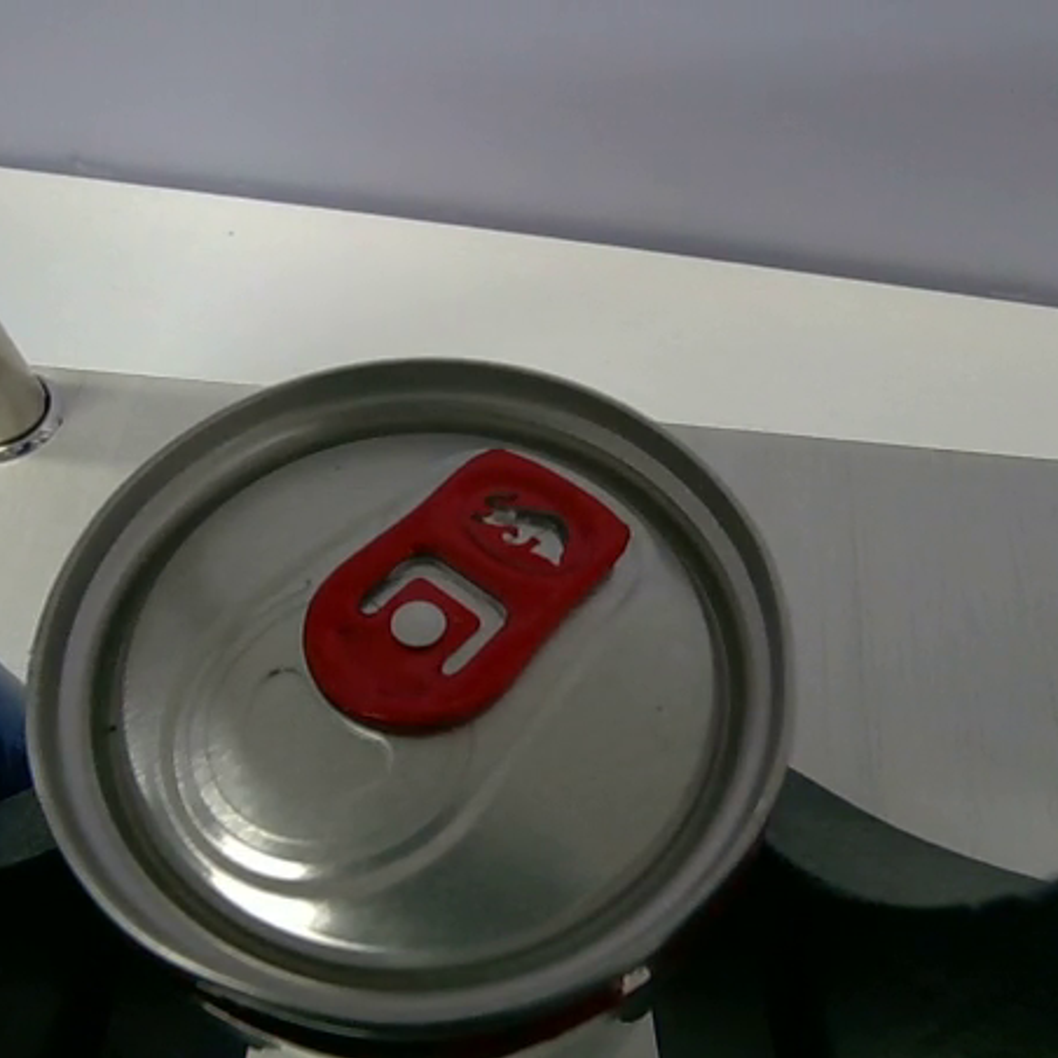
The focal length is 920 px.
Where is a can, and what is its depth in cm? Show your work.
Pixel: (413, 715)
Opposite edges: (201, 987), (626, 410)
Span in pixels = √((626 − 201)² + (987 − 410)²) = 717 px
True span ≈ 6.7 cm
Depth = focal length × true span / span in pixels = 920 × 6.7 / 717 = 8.6 cm
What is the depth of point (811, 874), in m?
0.07
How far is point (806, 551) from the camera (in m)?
0.22
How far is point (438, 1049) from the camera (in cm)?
7.3
